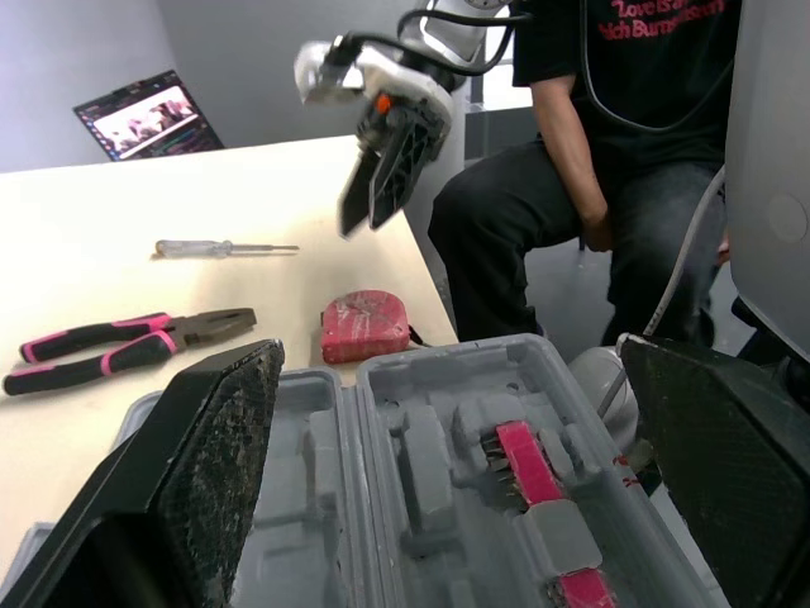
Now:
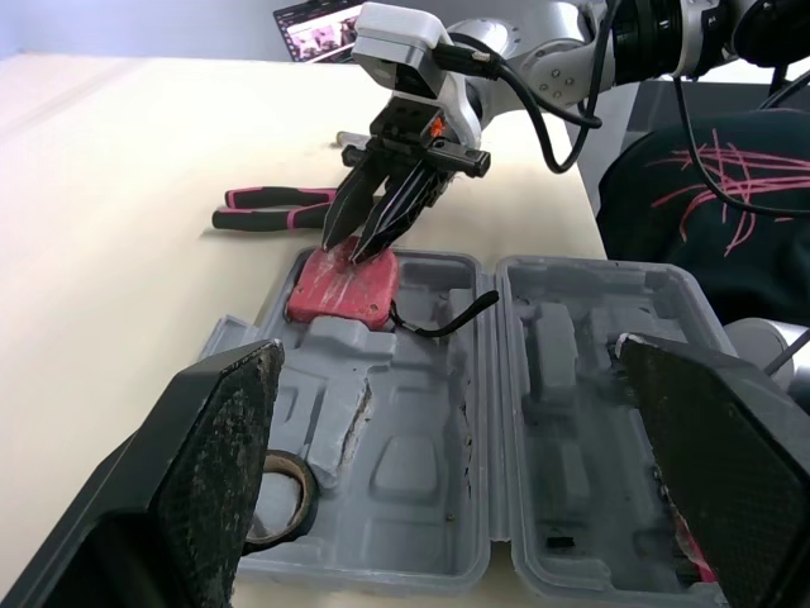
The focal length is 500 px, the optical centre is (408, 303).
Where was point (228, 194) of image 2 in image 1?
[24, 348]
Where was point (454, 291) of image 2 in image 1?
[315, 416]
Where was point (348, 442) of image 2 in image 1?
out of view
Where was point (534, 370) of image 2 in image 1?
[411, 493]
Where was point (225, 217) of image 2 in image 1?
[22, 380]
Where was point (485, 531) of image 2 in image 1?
out of view
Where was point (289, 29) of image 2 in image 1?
[96, 123]
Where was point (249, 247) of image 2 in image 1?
[62, 413]
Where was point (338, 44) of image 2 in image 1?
[158, 130]
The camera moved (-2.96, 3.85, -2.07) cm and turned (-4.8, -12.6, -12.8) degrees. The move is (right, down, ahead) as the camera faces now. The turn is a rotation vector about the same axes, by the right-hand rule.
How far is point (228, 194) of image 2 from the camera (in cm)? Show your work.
In image 1: (24, 348)
Lens distortion: small
Corrected for the turn = (24, 348) rotated by (4.8, 12.6, 12.8) degrees = (178, 239)
Parallax in x = 178 - 228 = -50 px
Pixels from centre = 178 - 408 = -230 px
Depth = (focal length * move right - pixels from centre * move ahead) / parallax = (500 * (-2.96) - (-230) * (-2.07)) / (-50) = (-1480 - 476.1) / (-50) = -1956.1 / (-50) = 39.1 cm
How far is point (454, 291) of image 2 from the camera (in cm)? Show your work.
In image 1: (315, 416)
Lens distortion: small
Corrected for the turn = (315, 416) rotated by (4.8, 12.6, 12.8) degrees = (408, 361)
Parallax in y = 361 - 291 = 70 px
Pixels from centre = 361 - 303 = 58 px
Depth = (focal length * move down - pixels from centre * move ahead) / parallax = (500 * 3.85 - 58 * (-2.07)) / 70 = (1925 - (-120.06)) / 70 = 2045.06 / 70 = 29.2 cm
